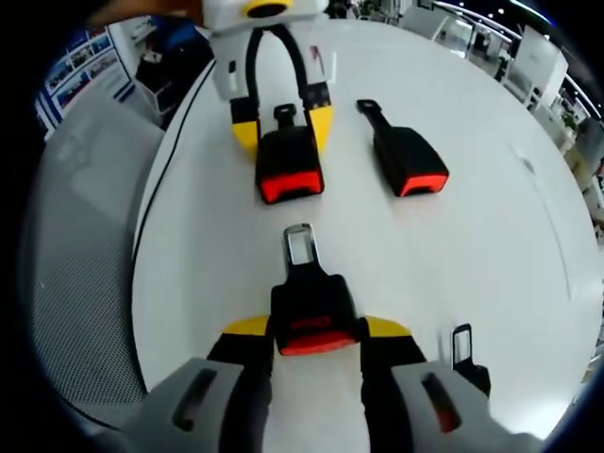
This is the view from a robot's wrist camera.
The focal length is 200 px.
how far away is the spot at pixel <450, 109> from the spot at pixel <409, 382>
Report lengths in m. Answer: 0.362
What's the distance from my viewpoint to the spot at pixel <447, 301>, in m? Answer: 0.121
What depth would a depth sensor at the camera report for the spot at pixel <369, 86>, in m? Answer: 0.242
